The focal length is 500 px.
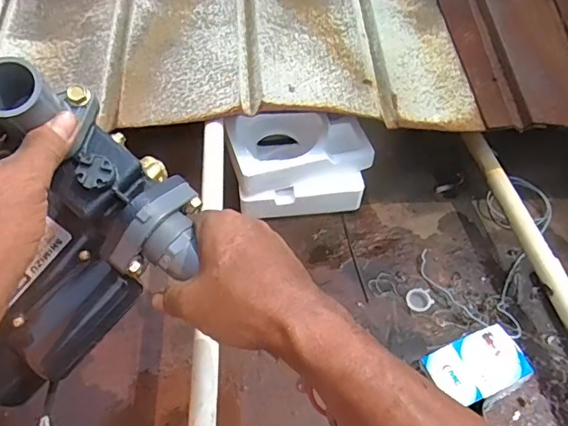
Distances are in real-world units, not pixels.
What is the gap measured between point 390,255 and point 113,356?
0.441 m

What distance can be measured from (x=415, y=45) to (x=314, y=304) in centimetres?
64.0

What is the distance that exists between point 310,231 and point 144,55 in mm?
376

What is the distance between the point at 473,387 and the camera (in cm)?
62.3

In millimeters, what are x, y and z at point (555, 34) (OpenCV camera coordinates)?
(451, -296, 821)

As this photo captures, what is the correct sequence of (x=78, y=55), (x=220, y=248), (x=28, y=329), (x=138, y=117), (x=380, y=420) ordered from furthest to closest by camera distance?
(x=78, y=55)
(x=138, y=117)
(x=28, y=329)
(x=220, y=248)
(x=380, y=420)

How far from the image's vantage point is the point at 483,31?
82.6cm

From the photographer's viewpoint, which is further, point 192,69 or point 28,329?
point 192,69

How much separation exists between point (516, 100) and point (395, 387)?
0.621m

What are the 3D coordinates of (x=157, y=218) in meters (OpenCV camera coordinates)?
(-0.092, 0.004, 0.361)

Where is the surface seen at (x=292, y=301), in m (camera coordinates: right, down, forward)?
(0.005, 0.052, 0.291)

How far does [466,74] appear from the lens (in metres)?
0.782

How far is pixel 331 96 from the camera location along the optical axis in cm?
70.6

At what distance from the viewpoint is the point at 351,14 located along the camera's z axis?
0.835m

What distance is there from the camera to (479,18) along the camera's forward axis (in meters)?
0.837

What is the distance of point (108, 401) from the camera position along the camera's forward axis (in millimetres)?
654

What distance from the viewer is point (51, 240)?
0.400m

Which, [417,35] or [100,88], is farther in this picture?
[417,35]

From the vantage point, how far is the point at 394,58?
78.8 centimetres

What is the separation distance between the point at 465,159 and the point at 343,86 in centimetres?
28.4

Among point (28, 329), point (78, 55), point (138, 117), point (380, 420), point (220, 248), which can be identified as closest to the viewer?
point (380, 420)

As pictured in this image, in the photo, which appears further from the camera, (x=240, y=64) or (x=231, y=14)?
(x=231, y=14)

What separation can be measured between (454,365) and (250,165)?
39.0 cm
